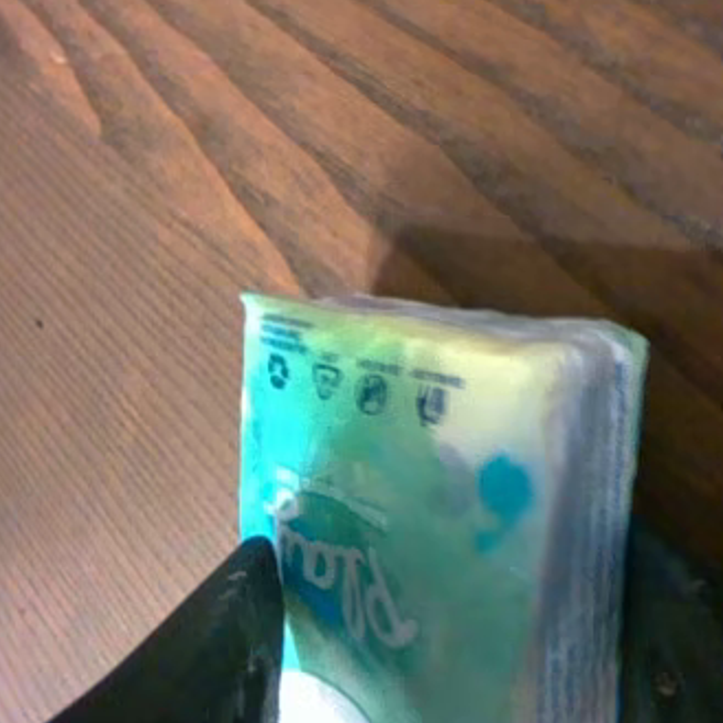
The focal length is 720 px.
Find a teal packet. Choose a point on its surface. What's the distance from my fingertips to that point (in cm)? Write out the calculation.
Where the fingertips would meet: pixel (431, 587), depth ≈ 9.5 cm
Teal packet: pixel (442, 418), depth ≈ 7.6 cm
Ahead = object depth - fingertip depth = 7.6 - 9.5 = -1.9 cm
Right of the fingertips ≈ 0.1 cm
Down from the fingertips ≈ -2.5 cm
Straight-line distance = √(ahead² + right² + down²) = √((-1.9)² + 0.1² + (-2.5)²) = 3.1 cm
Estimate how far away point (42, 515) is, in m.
0.192
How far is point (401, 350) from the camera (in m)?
0.078
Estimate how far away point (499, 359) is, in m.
0.073
